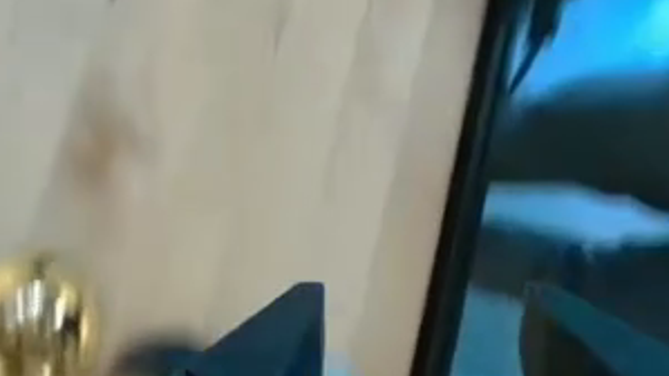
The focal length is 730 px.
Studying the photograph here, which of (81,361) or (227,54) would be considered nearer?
(81,361)

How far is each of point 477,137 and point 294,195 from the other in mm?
145

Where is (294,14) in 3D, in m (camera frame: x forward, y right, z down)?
(0.410, -0.022, -0.098)

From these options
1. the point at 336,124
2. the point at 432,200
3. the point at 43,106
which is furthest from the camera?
the point at 432,200

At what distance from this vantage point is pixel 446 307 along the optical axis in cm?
45.8

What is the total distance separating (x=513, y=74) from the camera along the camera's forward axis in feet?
1.61

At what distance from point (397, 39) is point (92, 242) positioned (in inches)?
8.71

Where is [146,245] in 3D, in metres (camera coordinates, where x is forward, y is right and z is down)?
(0.356, -0.091, 0.028)

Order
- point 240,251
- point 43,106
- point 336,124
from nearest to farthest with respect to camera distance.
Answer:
1. point 43,106
2. point 240,251
3. point 336,124

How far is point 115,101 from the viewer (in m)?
0.35

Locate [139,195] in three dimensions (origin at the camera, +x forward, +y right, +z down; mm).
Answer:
(355, -94, 4)

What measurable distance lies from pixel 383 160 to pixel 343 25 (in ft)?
0.27

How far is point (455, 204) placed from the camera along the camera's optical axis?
469 millimetres

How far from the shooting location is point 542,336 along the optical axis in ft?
0.31

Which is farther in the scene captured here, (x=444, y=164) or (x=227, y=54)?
(x=444, y=164)

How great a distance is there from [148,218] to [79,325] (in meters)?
0.06

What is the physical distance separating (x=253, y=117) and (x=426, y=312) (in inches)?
6.58

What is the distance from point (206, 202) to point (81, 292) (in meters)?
0.07

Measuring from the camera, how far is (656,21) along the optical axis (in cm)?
206.1

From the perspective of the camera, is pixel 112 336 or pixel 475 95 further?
pixel 475 95

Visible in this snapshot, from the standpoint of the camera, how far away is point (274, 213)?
396 mm

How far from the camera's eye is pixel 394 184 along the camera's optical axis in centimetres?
44.3

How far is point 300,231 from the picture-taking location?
1.327 ft
